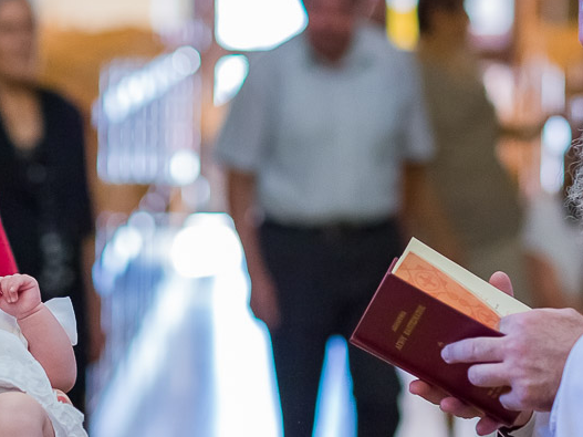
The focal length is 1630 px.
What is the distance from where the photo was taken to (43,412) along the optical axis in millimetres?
1861

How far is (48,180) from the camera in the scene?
16.0 feet

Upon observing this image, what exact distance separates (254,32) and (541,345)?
15937 millimetres

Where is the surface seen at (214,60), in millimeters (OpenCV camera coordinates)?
(-802, -1634, 16835)

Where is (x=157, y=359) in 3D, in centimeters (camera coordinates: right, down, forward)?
(-79, 82, 951)

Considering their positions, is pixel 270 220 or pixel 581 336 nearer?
pixel 581 336

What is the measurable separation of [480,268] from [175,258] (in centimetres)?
733

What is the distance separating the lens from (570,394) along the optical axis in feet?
6.47

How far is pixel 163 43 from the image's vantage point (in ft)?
37.3

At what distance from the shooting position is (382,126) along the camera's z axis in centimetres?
546

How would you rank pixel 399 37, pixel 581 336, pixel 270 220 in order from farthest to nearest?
pixel 399 37
pixel 270 220
pixel 581 336

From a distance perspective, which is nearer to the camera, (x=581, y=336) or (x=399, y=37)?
(x=581, y=336)

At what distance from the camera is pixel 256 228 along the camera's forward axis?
552 centimetres

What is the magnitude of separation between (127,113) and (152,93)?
4.54 feet

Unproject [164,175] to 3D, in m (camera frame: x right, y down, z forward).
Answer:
(-0.89, -0.30, 11.41)

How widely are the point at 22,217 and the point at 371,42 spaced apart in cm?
147

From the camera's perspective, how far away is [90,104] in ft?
26.4

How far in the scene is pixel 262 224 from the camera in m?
5.50

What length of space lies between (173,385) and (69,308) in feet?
22.0

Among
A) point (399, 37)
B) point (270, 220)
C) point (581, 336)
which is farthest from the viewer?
point (399, 37)

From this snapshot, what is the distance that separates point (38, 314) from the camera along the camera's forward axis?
2.08 m

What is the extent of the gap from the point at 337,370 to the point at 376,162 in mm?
4500
